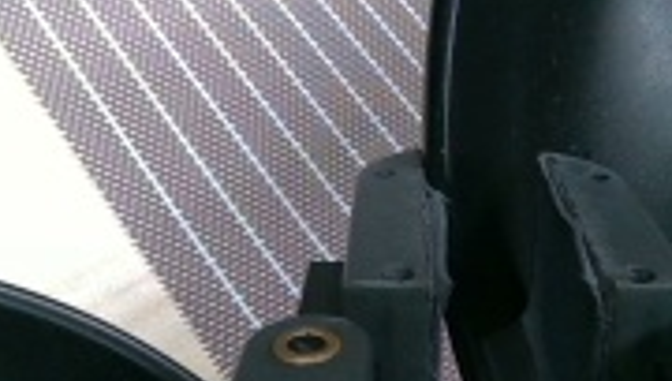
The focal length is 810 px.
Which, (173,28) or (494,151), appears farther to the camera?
(173,28)

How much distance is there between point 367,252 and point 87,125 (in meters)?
0.143

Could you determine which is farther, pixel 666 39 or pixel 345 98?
pixel 345 98

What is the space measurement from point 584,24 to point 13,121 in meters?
0.143

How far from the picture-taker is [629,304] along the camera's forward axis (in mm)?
74

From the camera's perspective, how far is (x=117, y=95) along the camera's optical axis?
216 millimetres

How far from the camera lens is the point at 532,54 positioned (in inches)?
4.68

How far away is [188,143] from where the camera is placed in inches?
8.43

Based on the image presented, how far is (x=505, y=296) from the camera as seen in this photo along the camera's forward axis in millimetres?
109

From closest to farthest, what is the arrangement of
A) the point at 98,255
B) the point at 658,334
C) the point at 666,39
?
the point at 658,334, the point at 666,39, the point at 98,255

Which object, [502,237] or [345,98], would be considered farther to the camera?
[345,98]

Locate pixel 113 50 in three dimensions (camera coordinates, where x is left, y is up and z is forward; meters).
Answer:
(0.059, 0.038, 0.223)

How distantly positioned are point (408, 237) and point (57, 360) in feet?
0.279

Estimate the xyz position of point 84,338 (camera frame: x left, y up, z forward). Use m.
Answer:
(0.043, -0.025, 0.145)

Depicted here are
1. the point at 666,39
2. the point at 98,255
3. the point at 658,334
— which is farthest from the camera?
the point at 98,255

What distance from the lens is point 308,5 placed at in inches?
9.82

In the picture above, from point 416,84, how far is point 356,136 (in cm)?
3.0

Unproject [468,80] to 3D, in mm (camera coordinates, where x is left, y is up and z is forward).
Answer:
(-18, 15, 108)

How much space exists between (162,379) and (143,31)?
11.6cm

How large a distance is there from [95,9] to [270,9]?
0.049m

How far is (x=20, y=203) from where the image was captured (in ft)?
0.639

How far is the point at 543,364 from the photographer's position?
10.4cm

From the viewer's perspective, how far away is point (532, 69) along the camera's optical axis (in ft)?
0.392
